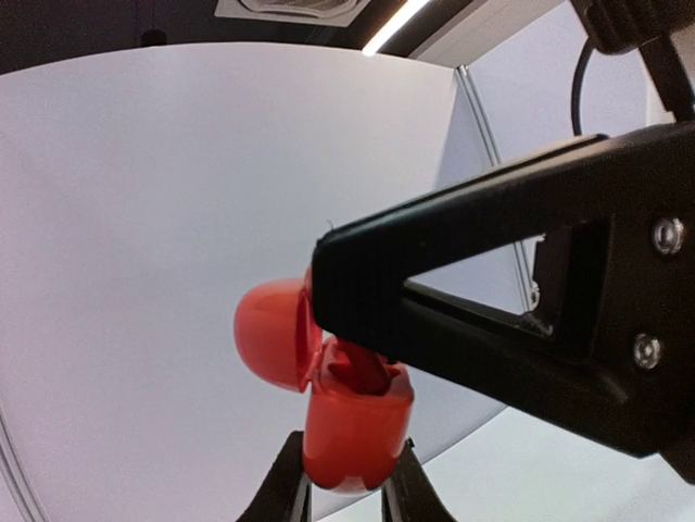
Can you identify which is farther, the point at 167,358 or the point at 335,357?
the point at 167,358

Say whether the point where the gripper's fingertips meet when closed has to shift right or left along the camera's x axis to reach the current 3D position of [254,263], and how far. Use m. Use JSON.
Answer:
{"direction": "left", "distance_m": 0.150}

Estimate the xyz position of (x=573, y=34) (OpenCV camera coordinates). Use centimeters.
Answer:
(53.4, -51.4, 64.1)

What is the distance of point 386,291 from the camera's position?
60 millimetres

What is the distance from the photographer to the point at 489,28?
2.10 metres

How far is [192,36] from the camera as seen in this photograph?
6.553 ft

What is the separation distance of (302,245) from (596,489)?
2.169 feet

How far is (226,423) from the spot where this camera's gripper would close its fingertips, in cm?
53.6

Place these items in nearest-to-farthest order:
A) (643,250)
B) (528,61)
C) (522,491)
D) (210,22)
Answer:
(643,250)
(522,491)
(528,61)
(210,22)

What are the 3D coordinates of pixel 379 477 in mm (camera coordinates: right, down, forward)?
(7, 42, 62)

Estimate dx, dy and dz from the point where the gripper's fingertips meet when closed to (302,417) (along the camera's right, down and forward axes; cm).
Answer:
(-7.5, 23.1, 51.0)

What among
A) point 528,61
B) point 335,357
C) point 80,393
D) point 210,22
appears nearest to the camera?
point 335,357

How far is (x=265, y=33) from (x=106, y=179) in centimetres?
220.0

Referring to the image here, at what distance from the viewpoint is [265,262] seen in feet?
2.00

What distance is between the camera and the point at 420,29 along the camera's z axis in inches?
96.56

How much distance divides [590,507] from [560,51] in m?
0.93

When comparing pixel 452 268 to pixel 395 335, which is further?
pixel 452 268

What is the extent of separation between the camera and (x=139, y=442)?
47.2 cm

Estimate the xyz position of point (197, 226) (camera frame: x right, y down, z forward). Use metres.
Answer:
(-0.238, -0.046, 0.563)

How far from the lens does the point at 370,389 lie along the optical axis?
0.06 metres

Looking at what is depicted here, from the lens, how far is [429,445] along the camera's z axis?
2.348ft

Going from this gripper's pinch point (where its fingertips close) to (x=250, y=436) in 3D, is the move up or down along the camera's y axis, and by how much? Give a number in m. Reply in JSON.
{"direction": "down", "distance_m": 0.251}

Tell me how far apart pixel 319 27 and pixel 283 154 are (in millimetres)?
2162

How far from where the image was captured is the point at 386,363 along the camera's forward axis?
0.219 feet

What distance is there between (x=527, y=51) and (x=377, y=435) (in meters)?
1.00

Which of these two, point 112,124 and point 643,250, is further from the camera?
point 112,124

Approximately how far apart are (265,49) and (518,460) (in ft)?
3.14
